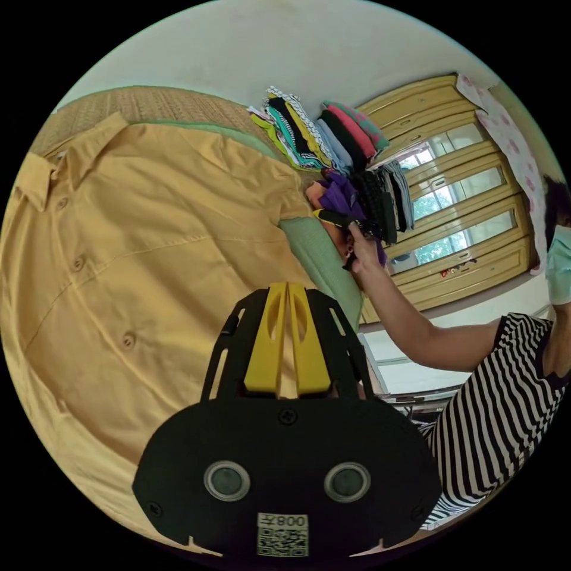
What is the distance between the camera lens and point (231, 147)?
0.907 ft

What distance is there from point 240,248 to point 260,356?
0.196 m

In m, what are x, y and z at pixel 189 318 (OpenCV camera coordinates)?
(-0.105, 0.028, 0.158)

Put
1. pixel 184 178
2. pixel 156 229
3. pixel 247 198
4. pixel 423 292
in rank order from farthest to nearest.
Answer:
1. pixel 423 292
2. pixel 247 198
3. pixel 184 178
4. pixel 156 229

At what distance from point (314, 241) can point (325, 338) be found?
38.2 cm

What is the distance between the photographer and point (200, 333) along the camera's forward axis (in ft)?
0.533

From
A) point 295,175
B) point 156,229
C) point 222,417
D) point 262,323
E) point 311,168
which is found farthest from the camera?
point 311,168

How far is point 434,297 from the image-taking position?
1147 millimetres

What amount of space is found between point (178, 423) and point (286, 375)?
0.205 metres

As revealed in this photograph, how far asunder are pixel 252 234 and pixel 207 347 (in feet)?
0.599

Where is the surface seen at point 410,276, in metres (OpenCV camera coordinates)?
(1.008, -0.128, 1.172)

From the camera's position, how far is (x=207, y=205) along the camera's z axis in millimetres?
210

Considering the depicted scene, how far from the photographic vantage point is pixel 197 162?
0.209m

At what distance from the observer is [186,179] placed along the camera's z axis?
19.1 cm

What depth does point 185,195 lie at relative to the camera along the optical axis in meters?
0.186

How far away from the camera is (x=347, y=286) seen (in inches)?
18.99

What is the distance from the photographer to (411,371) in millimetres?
1609

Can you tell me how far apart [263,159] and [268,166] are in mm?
29

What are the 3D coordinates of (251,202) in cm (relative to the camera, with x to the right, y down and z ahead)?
(-6.8, -16.2, 27.5)

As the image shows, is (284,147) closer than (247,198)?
No

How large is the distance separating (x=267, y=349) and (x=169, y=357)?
0.127m

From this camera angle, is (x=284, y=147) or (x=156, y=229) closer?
(x=156, y=229)

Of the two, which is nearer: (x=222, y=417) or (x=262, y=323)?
(x=222, y=417)
